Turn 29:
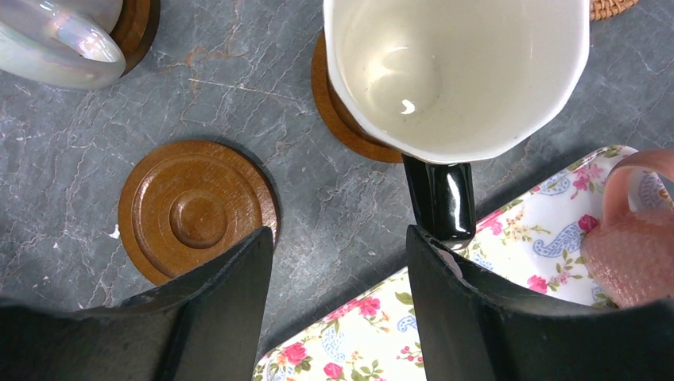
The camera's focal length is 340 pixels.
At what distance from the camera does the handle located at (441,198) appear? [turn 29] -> The depth is 12.3cm.
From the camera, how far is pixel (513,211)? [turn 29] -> I'd say 22.9cm.
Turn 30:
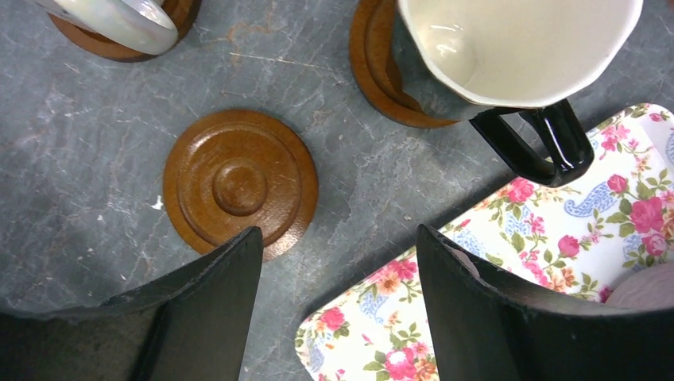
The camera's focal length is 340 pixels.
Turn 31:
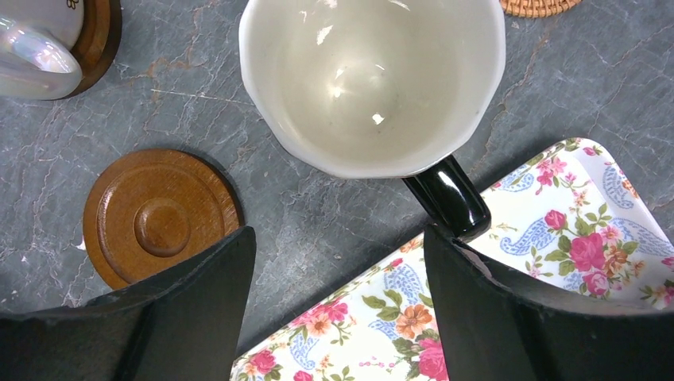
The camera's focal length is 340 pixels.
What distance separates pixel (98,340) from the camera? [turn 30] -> Pixel (98,340) sits about 4.9cm away.
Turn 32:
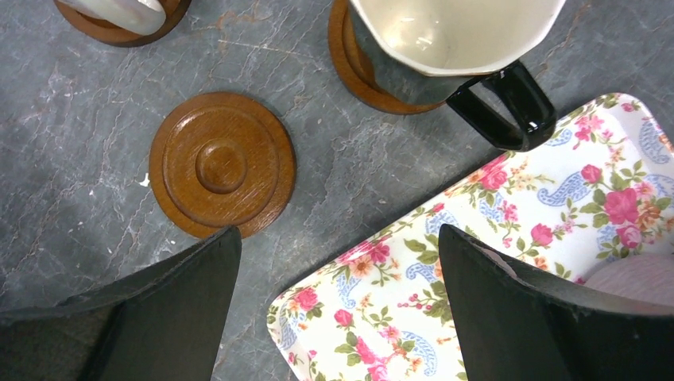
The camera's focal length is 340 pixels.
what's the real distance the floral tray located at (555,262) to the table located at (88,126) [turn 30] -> Around 35.1cm.
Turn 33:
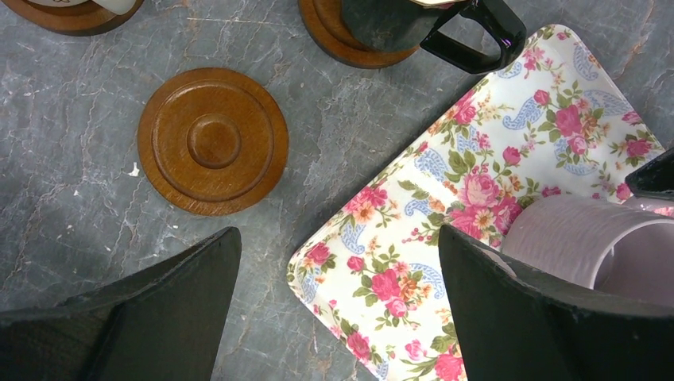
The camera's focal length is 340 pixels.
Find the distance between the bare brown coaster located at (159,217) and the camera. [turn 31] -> About 23.5cm.
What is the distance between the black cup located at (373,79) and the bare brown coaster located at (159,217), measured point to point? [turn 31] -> 17.1cm or so.
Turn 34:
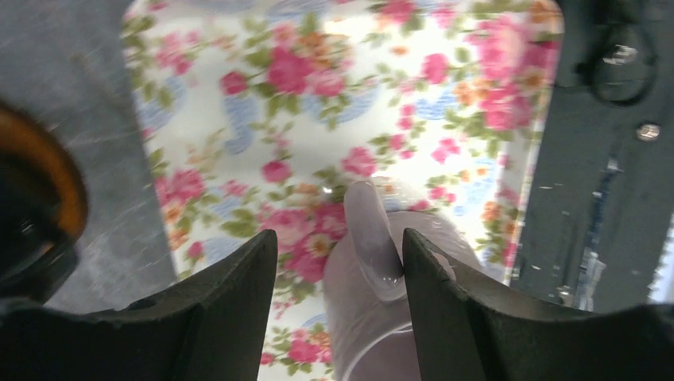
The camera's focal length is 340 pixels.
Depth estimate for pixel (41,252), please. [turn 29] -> It's about 24.8cm away.
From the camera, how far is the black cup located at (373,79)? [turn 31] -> That's 21.1cm.
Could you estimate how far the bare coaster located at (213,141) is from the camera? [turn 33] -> Its depth is about 25.8cm.
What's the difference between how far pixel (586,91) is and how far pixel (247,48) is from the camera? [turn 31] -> It's 11.4cm farther away.
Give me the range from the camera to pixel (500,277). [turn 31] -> Depth: 8.9cm.
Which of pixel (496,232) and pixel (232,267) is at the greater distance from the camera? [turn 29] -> That would be pixel (496,232).
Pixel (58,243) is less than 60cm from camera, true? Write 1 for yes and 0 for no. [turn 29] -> 1
